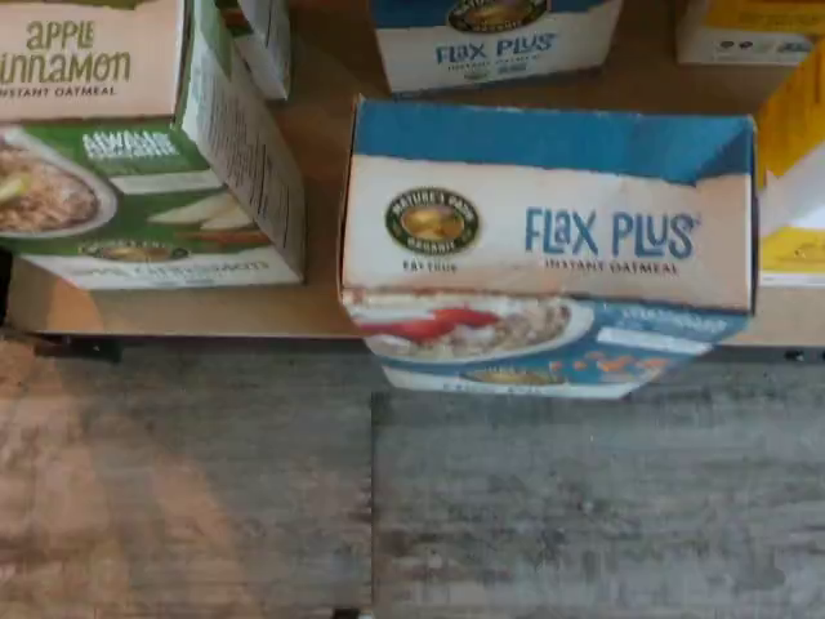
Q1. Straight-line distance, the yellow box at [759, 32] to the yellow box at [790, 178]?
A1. 164 mm.

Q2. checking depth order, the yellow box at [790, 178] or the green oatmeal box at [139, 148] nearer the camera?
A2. The green oatmeal box.

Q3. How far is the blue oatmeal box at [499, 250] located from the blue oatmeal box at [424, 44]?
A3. 206 mm.

